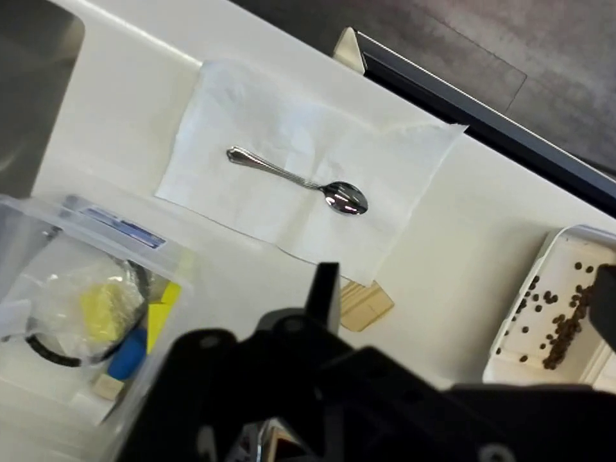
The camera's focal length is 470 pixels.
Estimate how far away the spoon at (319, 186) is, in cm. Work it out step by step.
Physical size: about 16.7 cm
Edge pixels: (233, 147), (367, 208)
Apparent size = sqrt((367 - 233)^2 + (208 - 147)^2) = 147 px
Distance = focal length * physical size / apparent size = 470 * 16.7 / 147 = 53.4 cm
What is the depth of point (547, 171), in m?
0.590
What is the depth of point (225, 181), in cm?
53.8
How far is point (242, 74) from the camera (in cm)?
50.2
